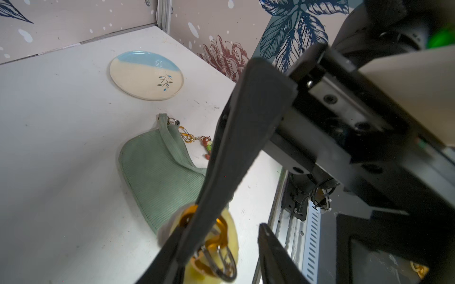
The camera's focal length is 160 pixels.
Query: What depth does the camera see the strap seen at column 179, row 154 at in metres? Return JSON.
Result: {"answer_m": 0.372}
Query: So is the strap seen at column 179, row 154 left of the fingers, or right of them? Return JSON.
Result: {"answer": "left"}
